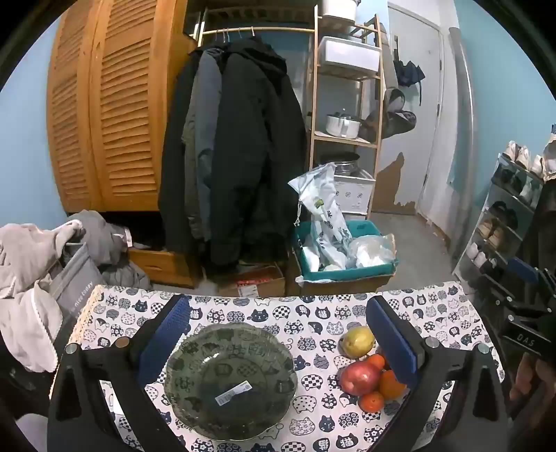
- In three-dimensional space, how far apart are point (323,293) and point (173,176)? Use cm.
- around 61.4cm
- Which lies at the greater depth: point (178,176) or point (239,411)?
- point (178,176)
- Figure out whether point (230,389) or point (173,176) is nearer the camera.
- point (230,389)
- Does point (323,293) fall at a range of less than 100cm from the camera?
- yes
- How much distance separates the camera from point (170,104)? Use cm.
- around 53.2cm
- Tell me the distance from the camera to point (104,313). Use cm.
- around 39.3cm
- Compute the norm of the vector from point (239,411) to point (104,313). Use cm.
- around 41.4cm
